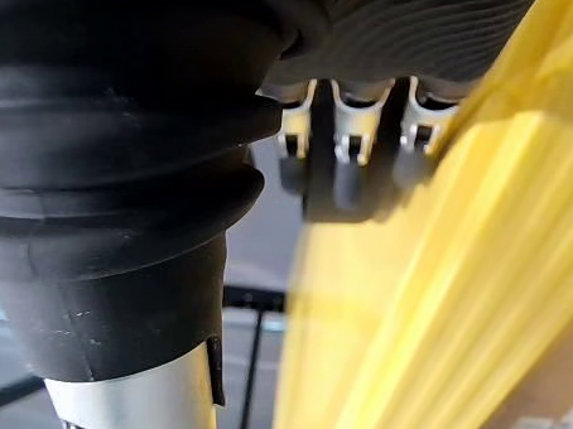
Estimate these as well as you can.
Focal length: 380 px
Operator: What is the depth value of the spot at [82, 303]? Answer in a sentence.
Robot: I'd say 6.4 cm.
Operator: how far between the spot at [91, 221] and the spot at [370, 225]
Tell me briefly.
Robot: Estimated: 17.3 cm.
Operator: Is the spot at [212, 260] out past 4 cm from the camera?
Robot: Yes
